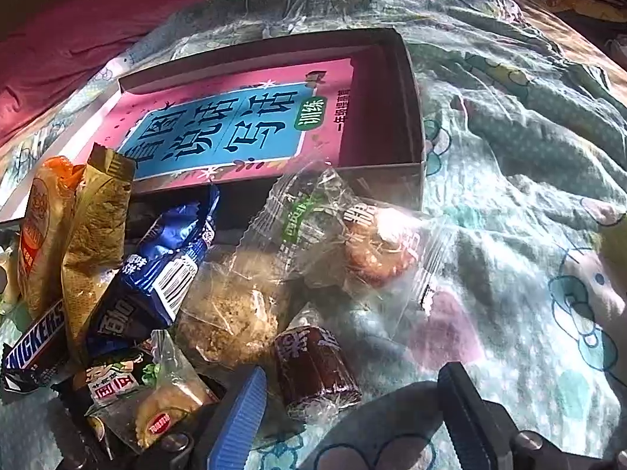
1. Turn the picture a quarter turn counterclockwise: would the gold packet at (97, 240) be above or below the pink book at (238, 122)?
below
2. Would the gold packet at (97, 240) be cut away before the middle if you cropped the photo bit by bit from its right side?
no
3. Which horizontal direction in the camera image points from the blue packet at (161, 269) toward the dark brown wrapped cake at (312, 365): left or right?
right
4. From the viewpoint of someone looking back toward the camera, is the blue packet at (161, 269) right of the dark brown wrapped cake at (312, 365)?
yes
